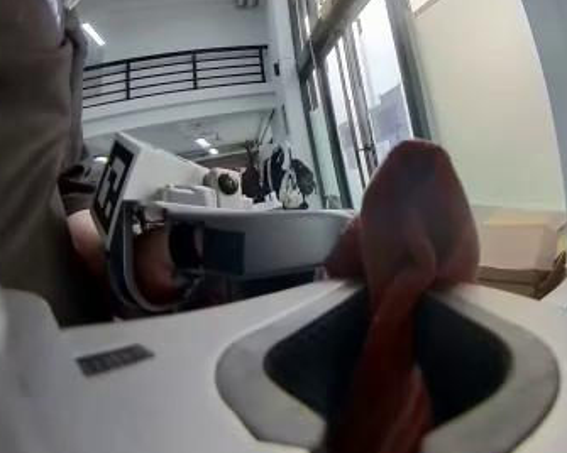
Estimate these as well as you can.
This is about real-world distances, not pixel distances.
The straight-line distance between the point at <549, 14> and the point at <383, 109> is 1.50 meters.
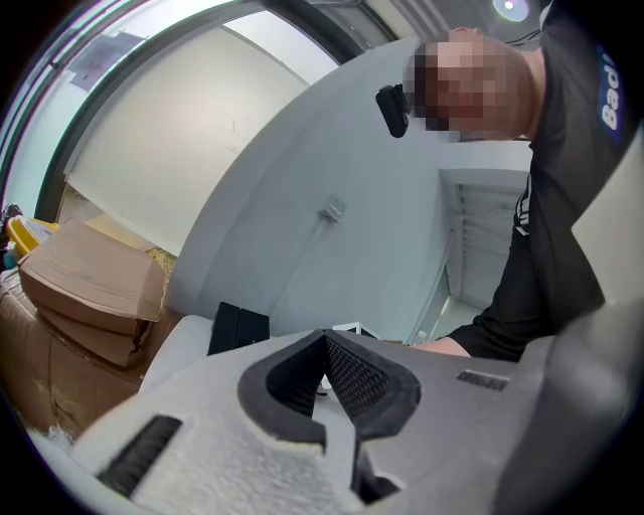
The straight-line distance between the point at <449, 216> and the point at <235, 284> is 2.37 meters.
